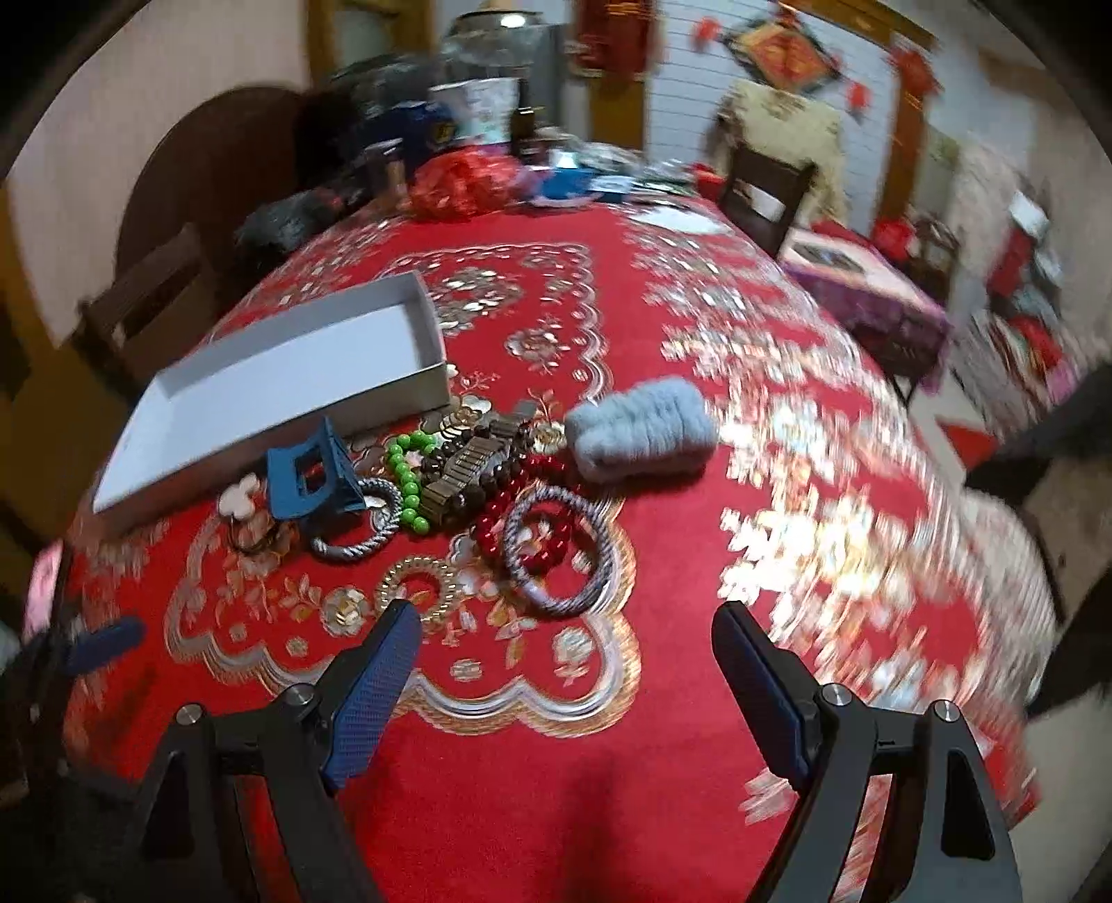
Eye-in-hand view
To place the pale blue cloth near (654, 428) at the white box near (356, 355), the robot would have to move it horizontally to the left in the image.
depth from camera, the white box near (356, 355) vs the pale blue cloth near (654, 428): farther
The vertical direction in the picture that takes the red plastic bag near (465, 183) to the pale blue cloth near (654, 428) is down.
The horizontal direction the red plastic bag near (465, 183) must move in the image to reach the pale blue cloth near (654, 428) is right.
Relative to the red plastic bag near (465, 183), the white box near (356, 355) in camera depth is closer.
